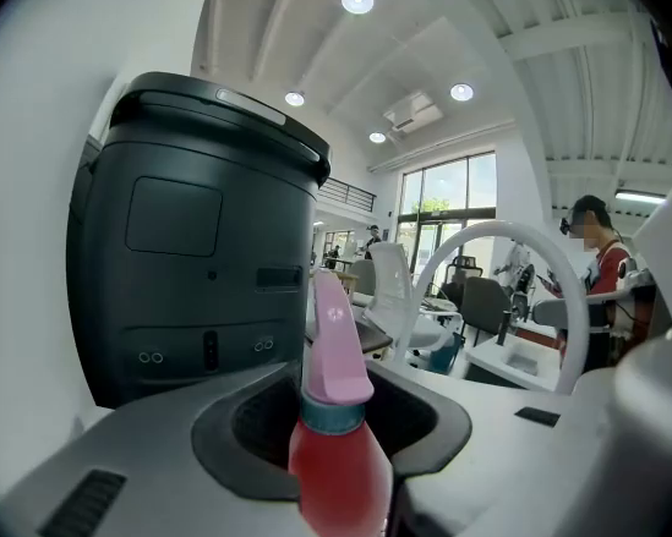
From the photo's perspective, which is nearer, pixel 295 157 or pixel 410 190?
pixel 295 157

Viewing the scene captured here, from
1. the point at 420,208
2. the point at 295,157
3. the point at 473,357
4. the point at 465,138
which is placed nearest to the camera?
the point at 295,157

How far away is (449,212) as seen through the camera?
4757 millimetres

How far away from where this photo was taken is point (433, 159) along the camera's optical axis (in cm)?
479.6

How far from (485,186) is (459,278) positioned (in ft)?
11.240

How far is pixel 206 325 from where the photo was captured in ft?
0.978

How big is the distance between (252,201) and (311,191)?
0.170 m

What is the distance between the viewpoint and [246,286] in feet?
1.141

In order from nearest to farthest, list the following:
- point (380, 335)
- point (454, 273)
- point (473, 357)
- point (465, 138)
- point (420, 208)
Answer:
point (473, 357) < point (380, 335) < point (454, 273) < point (465, 138) < point (420, 208)

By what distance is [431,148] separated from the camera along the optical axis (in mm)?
4673

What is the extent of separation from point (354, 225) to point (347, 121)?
351.9 centimetres

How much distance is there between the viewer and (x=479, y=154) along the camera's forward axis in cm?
397.4

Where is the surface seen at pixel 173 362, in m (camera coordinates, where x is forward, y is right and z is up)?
(0.255, -0.309, -0.178)

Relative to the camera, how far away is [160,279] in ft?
0.779

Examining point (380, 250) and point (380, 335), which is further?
point (380, 250)

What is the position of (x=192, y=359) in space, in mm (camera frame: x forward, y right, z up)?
(282, -281, -177)

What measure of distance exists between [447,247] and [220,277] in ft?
1.199

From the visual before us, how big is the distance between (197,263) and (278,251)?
16.6cm

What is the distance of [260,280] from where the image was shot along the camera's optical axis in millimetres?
367

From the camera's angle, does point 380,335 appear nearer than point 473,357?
No

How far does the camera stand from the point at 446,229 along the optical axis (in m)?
4.895

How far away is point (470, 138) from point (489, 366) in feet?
19.228

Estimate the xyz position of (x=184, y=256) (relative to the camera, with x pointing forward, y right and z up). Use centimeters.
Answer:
(26.1, -25.8, 2.4)
